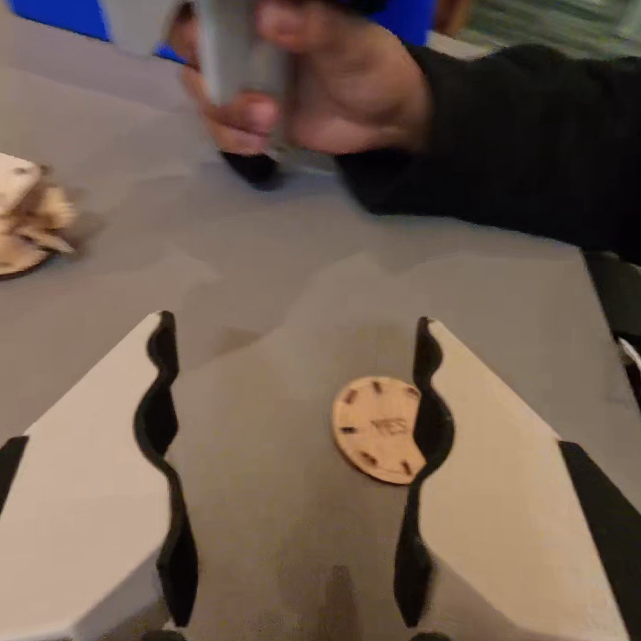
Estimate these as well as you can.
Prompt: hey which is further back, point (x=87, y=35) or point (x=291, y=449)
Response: point (x=87, y=35)

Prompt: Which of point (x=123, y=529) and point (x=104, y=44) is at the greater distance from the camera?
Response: point (x=104, y=44)

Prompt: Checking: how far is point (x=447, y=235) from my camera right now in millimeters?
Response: 333

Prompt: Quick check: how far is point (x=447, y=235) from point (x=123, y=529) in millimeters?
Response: 294

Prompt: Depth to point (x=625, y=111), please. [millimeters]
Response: 335

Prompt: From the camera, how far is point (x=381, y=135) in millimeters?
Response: 317

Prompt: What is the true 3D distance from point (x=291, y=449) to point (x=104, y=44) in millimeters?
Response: 332

